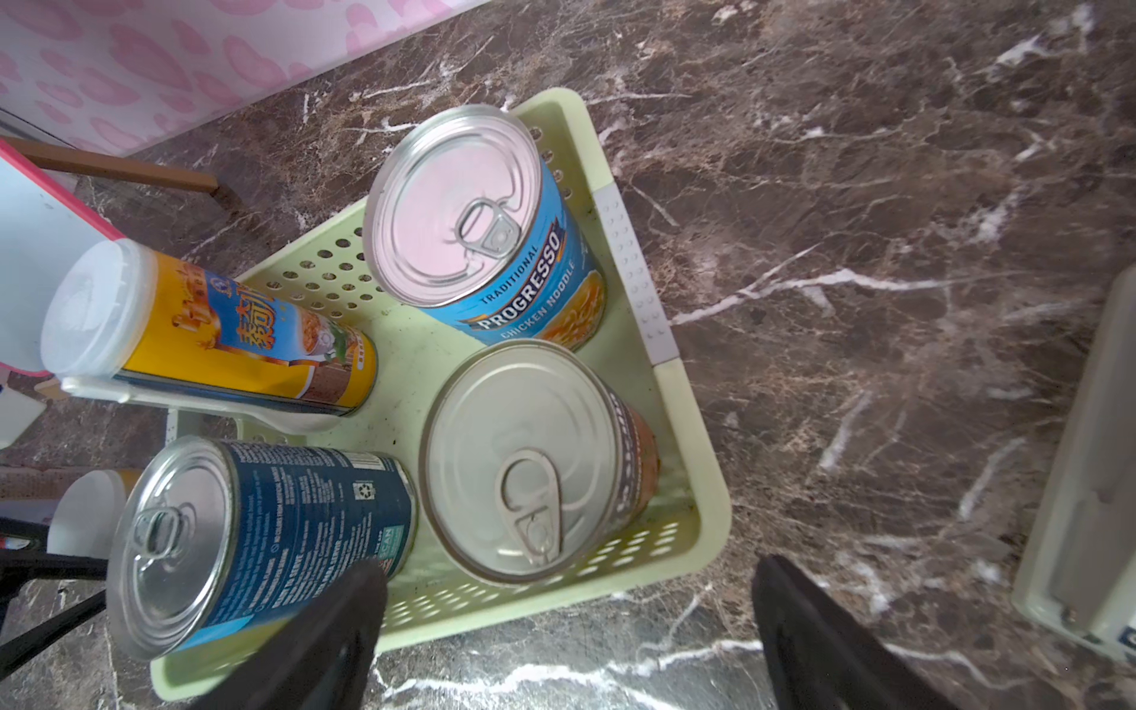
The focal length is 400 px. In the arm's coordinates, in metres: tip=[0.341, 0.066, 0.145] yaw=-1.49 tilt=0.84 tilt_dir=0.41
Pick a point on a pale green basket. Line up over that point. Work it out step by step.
Pale green basket: pixel (467, 610)
Where the gripper would land: (618, 553)
Offset right in the picture ≈ -0.061 m
Offset up in the picture ≈ -0.022 m
Picture right, in the arm's axes = (cos(yaw), sin(yaw)) = (cos(-1.49), sin(-1.49)) = (0.081, -0.997)
Picture up, in the arm's axes = (-sin(yaw), cos(yaw)) = (0.997, 0.081)
Move = offset right × picture right + offset up × picture up = -0.061 × (0.081, -0.997) + (-0.022) × (0.997, 0.081) = (-0.027, 0.059) m
Goal = tip + move = (0.341, 0.066) + (-0.027, 0.059) = (0.314, 0.125) m
Distance to move = √((-0.027)² + 0.059²) = 0.065 m
Lined up before moving (within 0.02 m)? 0.065 ≥ 0.02, so no
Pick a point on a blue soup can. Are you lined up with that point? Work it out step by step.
Blue soup can: pixel (250, 521)
Where the gripper would land: (618, 553)
Offset right in the picture ≈ -0.155 m
Offset up in the picture ≈ 0.007 m
Picture right, in the arm's axes = (cos(yaw), sin(yaw)) = (cos(-1.49), sin(-1.49)) = (0.081, -0.997)
Picture up, in the arm's axes = (-sin(yaw), cos(yaw)) = (0.997, 0.081)
Move = offset right × picture right + offset up × picture up = -0.155 × (0.081, -0.997) + 0.007 × (0.997, 0.081) = (-0.006, 0.155) m
Goal = tip + move = (0.341, 0.066) + (-0.006, 0.155) = (0.335, 0.221) m
Distance to move = √((-0.006)² + 0.155²) = 0.155 m
Lined up (within 0.02 m)? 0.155 ≥ 0.02, so no
